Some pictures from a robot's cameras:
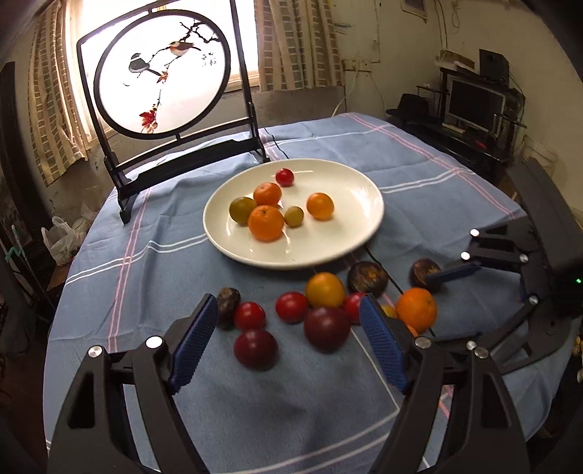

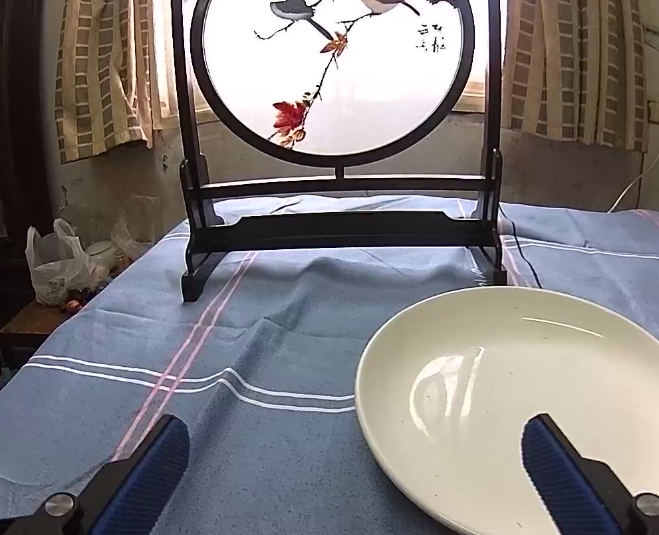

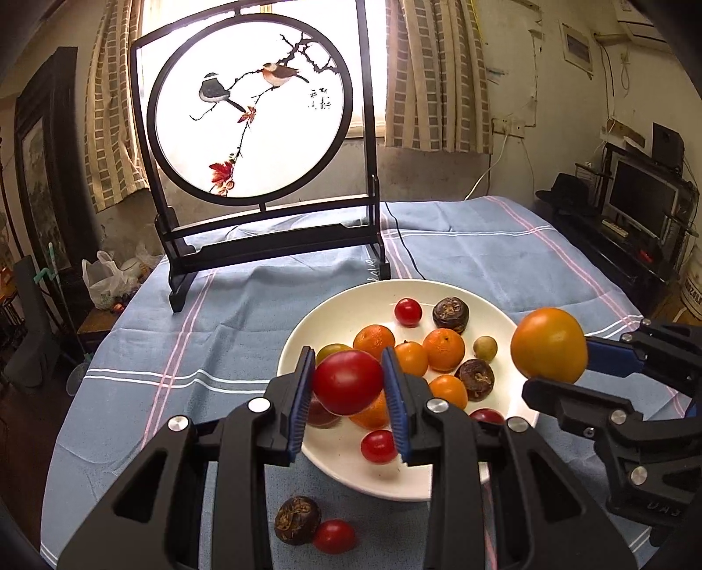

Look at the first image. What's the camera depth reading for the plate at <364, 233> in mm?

253

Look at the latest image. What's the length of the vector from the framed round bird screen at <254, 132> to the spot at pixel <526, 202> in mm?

1271

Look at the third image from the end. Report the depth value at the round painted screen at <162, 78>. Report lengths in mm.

309

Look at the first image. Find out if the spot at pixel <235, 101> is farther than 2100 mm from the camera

No

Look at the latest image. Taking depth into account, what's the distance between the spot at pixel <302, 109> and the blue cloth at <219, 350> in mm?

335

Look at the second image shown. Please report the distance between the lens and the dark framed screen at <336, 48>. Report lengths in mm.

385

